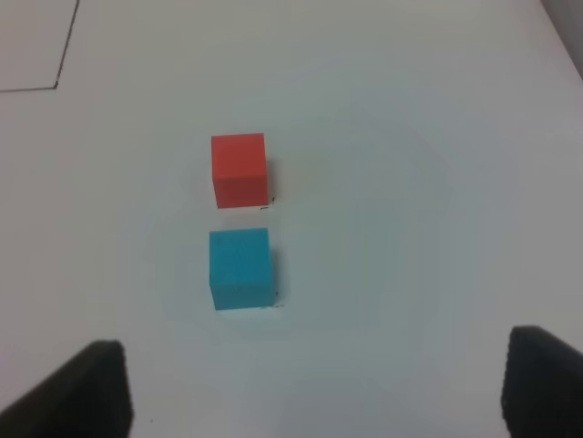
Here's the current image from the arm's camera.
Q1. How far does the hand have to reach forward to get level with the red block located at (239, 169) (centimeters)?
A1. 29

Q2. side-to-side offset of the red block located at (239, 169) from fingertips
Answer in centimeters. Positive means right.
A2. -4

